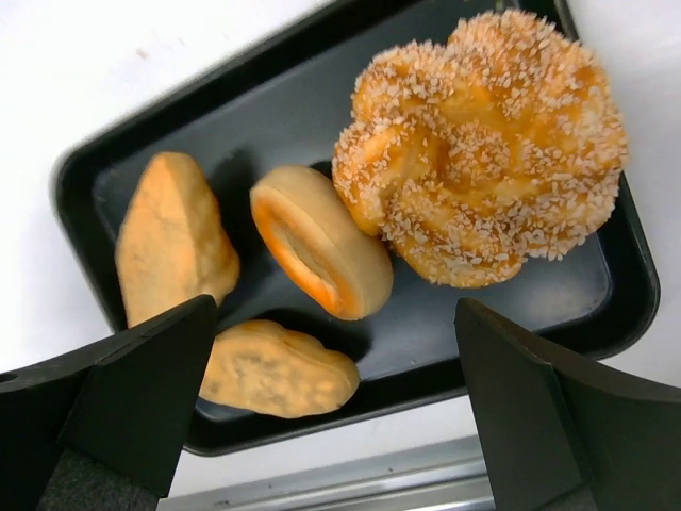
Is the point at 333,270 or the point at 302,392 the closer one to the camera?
the point at 333,270

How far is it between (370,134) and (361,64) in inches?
3.61

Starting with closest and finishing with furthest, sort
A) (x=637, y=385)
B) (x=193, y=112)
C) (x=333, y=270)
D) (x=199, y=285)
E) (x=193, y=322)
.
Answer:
(x=637, y=385), (x=193, y=322), (x=333, y=270), (x=199, y=285), (x=193, y=112)

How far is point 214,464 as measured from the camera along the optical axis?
33.7 cm

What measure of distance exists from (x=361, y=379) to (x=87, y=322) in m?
0.226

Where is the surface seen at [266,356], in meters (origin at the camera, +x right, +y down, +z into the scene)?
(-0.052, 0.064, 0.258)

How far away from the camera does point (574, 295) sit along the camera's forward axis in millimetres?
249

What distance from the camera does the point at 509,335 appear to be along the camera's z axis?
0.335 ft

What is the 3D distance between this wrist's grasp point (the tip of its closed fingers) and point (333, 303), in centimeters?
9.1

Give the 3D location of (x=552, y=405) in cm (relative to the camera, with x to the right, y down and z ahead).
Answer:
(3.7, 2.8, 7.5)

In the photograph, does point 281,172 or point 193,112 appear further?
point 193,112

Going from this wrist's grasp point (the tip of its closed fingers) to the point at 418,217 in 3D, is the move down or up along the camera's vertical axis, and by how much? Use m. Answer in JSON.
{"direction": "up", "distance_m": 0.034}

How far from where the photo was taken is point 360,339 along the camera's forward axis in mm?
283

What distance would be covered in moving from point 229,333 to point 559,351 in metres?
0.219

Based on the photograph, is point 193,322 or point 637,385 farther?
point 193,322

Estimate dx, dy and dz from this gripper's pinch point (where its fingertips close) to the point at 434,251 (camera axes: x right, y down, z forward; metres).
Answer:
(0.042, -0.019, 0.030)

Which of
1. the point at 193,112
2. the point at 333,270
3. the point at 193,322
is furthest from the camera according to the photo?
the point at 193,112

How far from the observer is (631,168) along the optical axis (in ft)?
0.755

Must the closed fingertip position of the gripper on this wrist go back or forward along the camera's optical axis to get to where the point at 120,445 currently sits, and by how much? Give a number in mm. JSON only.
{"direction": "back", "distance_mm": 57}

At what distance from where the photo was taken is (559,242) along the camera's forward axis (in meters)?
0.171

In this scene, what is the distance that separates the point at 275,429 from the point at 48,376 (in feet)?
0.802

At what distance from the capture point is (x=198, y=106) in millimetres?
269

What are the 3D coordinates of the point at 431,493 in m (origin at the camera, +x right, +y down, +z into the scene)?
(0.061, 0.179, 0.308)

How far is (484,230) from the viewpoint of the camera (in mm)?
175

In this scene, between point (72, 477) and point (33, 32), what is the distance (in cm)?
33.8

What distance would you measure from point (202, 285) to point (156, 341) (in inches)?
5.59

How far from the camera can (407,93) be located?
0.176m
